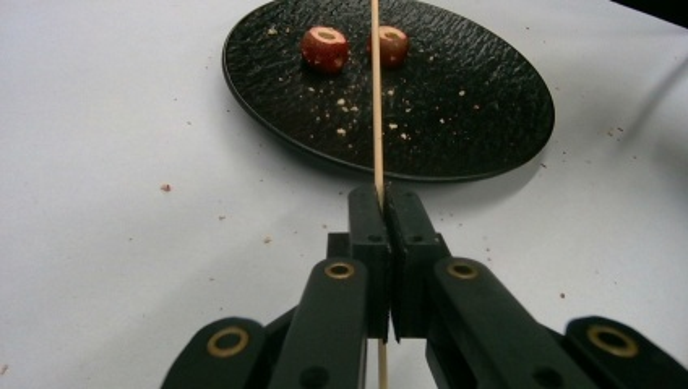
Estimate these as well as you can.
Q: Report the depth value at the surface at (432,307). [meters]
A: Somewhere near 0.069 meters.
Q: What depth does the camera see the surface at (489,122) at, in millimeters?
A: The surface at (489,122) sits about 213 millimeters away.
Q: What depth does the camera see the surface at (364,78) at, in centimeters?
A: 23.3 centimeters, roughly.
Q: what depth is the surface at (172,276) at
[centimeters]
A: That's 14.0 centimeters.
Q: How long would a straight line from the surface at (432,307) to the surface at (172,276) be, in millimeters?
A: Estimated: 111 millimeters.
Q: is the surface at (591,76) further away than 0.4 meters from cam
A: No
